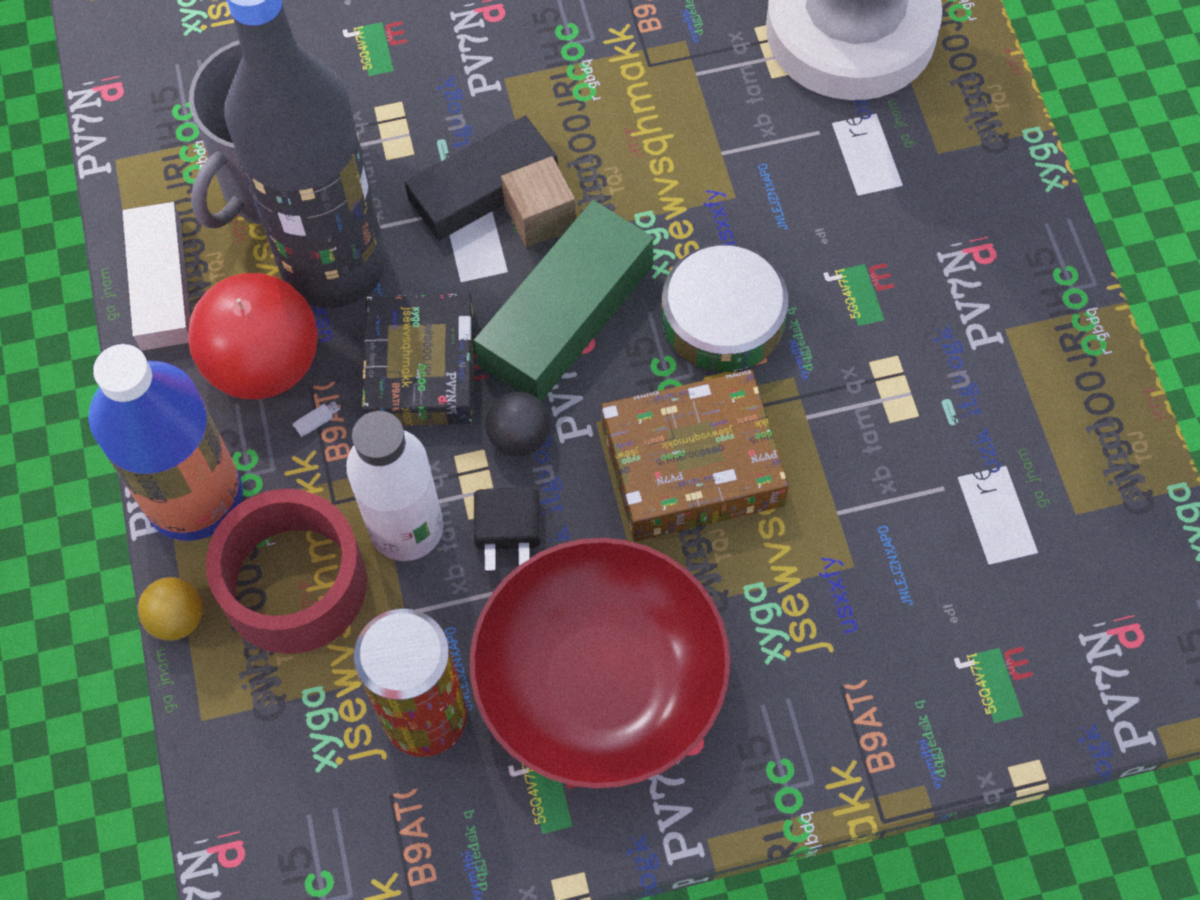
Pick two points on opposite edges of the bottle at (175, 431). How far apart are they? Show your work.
Physical size ~ 6.4 cm
Edge pixels: (116, 469), (207, 411)
Size in the image = sqrt((207 - 116)**2 + (469 - 411)**2) = 108 px
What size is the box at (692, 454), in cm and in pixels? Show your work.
Physical size ~ 10.5 cm
Edge pixels: (615, 473), (772, 436)
Size in the image = sqrt((772 - 615)**2 + (473 - 436)**2) = 161 px
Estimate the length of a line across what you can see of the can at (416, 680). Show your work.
Physical size ~ 5.1 cm
Edge pixels: (370, 699), (454, 666)
Size in the image = sqrt((454 - 370)**2 + (699 - 666)**2) = 90 px
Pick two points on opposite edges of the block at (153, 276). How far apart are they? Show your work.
Physical size ~ 3.8 cm
Edge pixels: (129, 279), (185, 273)
Size in the image = sqrt((185 - 129)**2 + (279 - 273)**2) = 56 px
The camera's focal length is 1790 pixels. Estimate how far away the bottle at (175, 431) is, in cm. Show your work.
Depth = focal length * physical size / size in the image = 1790 * 6.4 / 108 = 106.1 cm
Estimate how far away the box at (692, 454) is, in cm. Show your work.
Depth = focal length * physical size / size in the image = 1790 * 10.5 / 161 = 116.7 cm
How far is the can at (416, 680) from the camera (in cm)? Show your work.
Depth = focal length * physical size / size in the image = 1790 * 5.1 / 90 = 101.4 cm
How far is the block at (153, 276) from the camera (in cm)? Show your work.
Depth = focal length * physical size / size in the image = 1790 * 3.8 / 56 = 121.5 cm
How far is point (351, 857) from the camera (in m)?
1.09
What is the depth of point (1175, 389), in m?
1.89
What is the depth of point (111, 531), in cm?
184.8
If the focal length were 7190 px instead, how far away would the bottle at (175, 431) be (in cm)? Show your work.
Depth = focal length * physical size / size in the image = 7190 * 6.4 / 108 = 426.1 cm
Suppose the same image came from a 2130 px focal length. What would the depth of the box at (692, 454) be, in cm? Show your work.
Depth = focal length * physical size / size in the image = 2130 * 10.5 / 161 = 138.9 cm
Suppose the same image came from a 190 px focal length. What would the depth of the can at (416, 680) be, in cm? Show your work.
Depth = focal length * physical size / size in the image = 190 * 5.1 / 90 = 10.8 cm
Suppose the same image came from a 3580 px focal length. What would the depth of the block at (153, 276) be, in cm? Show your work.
Depth = focal length * physical size / size in the image = 3580 * 3.8 / 56 = 242.9 cm
